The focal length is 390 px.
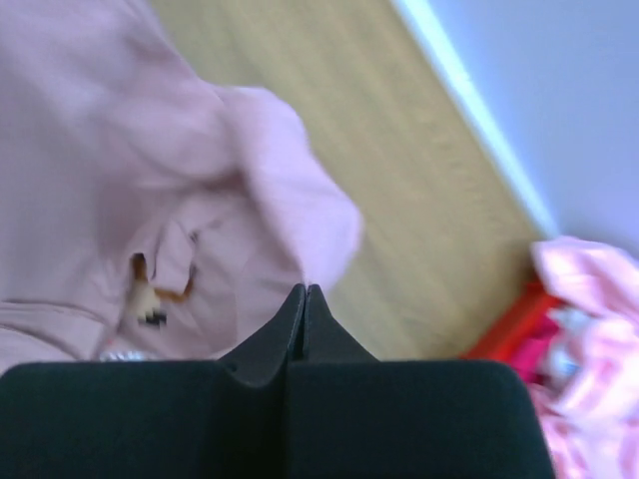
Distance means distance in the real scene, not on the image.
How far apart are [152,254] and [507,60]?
1.556ft

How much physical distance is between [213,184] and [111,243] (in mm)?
109

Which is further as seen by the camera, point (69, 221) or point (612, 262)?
point (612, 262)

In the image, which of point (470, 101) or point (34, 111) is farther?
point (470, 101)

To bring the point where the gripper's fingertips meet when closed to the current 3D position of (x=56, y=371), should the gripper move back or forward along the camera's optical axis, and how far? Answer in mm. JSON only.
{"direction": "back", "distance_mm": 115}

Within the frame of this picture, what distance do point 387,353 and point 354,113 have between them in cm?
29.5

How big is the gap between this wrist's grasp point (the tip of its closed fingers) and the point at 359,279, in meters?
0.32

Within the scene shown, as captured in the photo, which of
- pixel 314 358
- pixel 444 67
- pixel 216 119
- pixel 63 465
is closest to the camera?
pixel 63 465

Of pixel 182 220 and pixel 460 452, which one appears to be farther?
pixel 182 220

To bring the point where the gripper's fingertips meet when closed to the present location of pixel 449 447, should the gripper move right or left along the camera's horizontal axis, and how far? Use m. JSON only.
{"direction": "right", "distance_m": 0.016}

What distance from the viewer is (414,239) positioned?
0.49 metres

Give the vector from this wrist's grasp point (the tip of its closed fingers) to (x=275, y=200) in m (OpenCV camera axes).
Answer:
(-0.017, -0.040, 0.042)

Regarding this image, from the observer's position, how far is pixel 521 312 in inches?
18.46

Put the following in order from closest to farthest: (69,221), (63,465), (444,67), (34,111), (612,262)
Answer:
(63,465) < (34,111) < (69,221) < (612,262) < (444,67)

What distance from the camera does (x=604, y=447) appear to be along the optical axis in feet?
1.27

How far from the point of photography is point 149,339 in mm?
343

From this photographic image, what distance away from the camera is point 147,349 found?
13.50 inches

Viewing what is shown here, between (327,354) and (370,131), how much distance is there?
1.449 feet

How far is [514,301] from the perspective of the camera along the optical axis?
524 mm

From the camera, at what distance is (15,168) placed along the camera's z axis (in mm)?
291

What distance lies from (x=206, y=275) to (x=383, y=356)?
9.67 inches

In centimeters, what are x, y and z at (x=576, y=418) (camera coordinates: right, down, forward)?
(24.1, 16.8, 36.6)

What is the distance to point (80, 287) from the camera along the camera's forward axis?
32.4 centimetres

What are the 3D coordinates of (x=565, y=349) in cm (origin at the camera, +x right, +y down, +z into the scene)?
(25.2, 11.2, 40.1)

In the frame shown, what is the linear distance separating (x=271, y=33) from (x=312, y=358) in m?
0.47

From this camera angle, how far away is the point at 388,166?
492mm

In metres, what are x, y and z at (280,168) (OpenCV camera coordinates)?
(-0.022, -0.039, 0.209)
